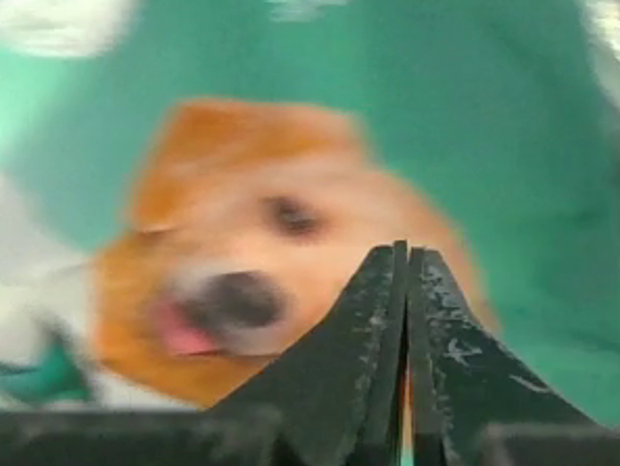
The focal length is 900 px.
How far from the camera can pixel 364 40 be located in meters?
0.173

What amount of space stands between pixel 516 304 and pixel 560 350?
0.046 feet

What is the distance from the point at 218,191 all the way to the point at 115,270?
0.133ft

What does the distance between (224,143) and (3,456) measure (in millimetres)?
164

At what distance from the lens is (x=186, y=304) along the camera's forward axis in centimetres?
22.5

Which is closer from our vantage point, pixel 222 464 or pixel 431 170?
pixel 222 464

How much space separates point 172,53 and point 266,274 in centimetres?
5.4

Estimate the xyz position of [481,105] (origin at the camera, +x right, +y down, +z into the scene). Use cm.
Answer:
(3.3, -2.5, 17.0)

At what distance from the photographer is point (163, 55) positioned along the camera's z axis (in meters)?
0.195

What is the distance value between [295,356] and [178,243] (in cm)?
12.2

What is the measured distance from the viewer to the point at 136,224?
21.8 cm

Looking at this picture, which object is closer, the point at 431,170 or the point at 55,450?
the point at 55,450

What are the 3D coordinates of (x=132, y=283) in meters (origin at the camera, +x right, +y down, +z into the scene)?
(-0.043, 0.012, 0.228)

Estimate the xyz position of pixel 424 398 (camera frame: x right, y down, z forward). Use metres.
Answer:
(0.011, 0.015, 0.086)

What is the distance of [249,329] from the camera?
8.69 inches

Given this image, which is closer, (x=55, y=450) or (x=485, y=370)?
(x=55, y=450)

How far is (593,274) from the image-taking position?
0.183 meters

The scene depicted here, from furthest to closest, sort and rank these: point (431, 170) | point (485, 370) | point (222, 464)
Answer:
point (431, 170) > point (485, 370) > point (222, 464)

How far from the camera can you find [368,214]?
190 mm

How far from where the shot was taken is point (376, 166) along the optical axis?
18.3 cm

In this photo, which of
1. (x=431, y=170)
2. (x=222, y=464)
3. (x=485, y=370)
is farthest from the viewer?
(x=431, y=170)

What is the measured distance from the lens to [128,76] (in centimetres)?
20.1
